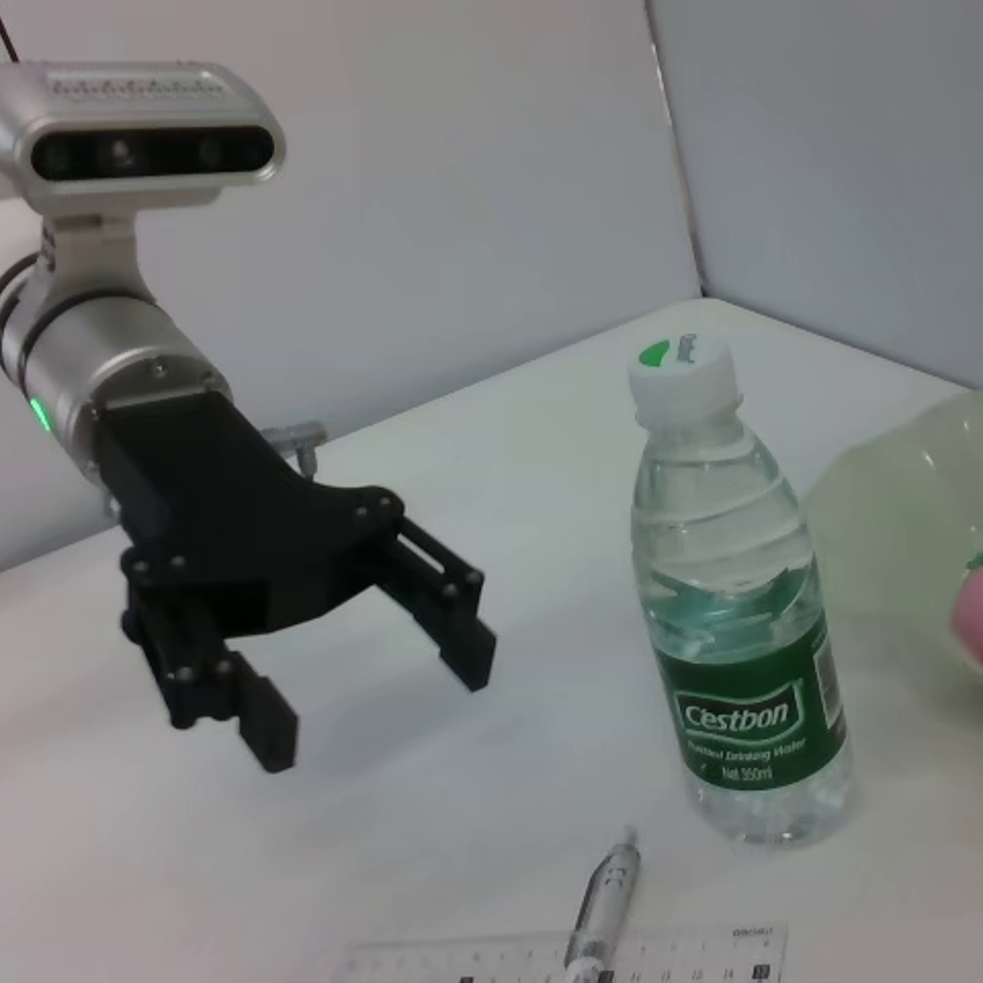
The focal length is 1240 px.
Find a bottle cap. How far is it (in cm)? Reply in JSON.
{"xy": [680, 377], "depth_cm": 36.4}
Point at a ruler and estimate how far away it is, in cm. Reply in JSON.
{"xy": [740, 953], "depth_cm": 39.7}
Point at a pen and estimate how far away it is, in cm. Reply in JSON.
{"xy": [594, 941], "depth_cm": 40.5}
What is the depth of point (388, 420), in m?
0.90
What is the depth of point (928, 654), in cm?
45.7
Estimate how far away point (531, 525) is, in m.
0.70
